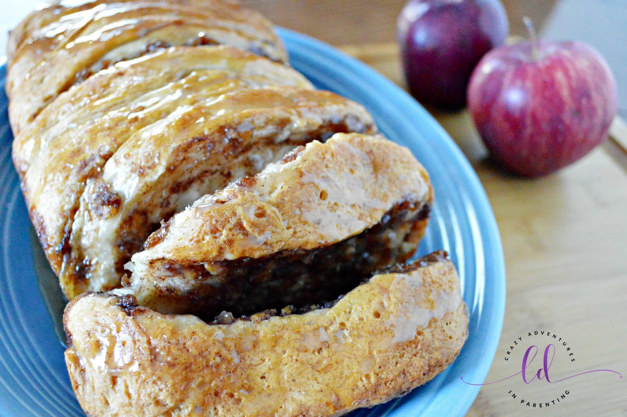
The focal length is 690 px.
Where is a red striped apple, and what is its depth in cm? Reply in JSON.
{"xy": [541, 104], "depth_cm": 33.9}
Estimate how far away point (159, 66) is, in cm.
26.7
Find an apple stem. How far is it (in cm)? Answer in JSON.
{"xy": [532, 38], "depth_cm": 34.7}
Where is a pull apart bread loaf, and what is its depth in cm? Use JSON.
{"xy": [288, 231], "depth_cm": 22.6}
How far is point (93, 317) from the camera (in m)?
0.22
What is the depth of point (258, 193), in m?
0.23
